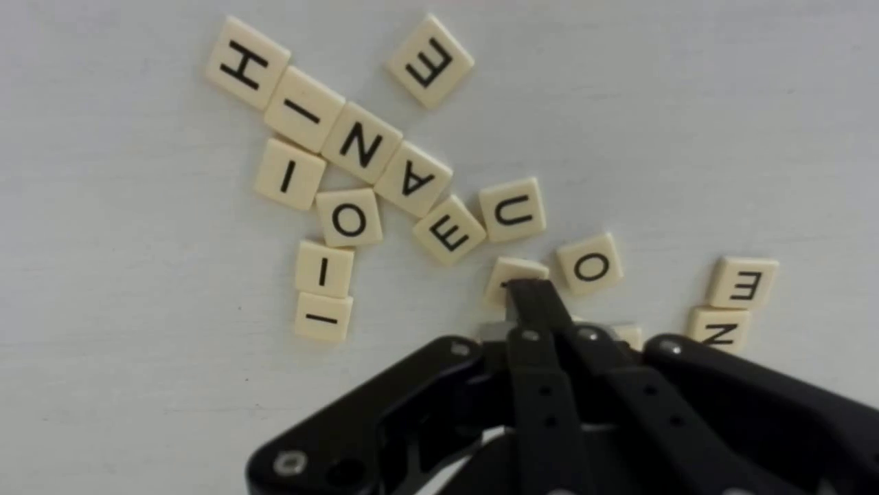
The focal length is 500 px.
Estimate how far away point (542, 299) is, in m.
0.149
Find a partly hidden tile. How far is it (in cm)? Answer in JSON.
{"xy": [520, 271], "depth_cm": 17.1}
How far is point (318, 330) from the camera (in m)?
0.182
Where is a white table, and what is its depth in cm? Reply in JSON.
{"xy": [124, 398], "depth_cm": 20.1}
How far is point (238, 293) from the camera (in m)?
0.178
